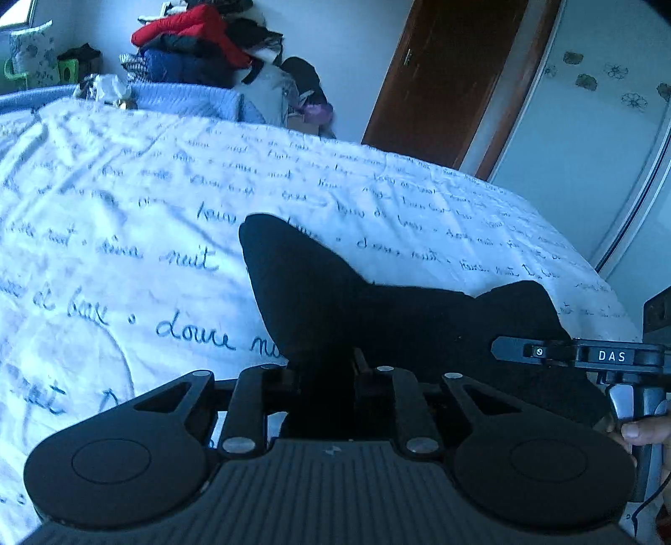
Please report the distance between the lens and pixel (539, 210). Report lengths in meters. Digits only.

1.021

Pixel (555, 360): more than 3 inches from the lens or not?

Yep.

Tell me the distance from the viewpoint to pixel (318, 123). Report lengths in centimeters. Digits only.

186.3

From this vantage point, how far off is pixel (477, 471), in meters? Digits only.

0.048

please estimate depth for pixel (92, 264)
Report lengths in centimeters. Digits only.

17.1

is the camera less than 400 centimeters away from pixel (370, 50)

Yep.

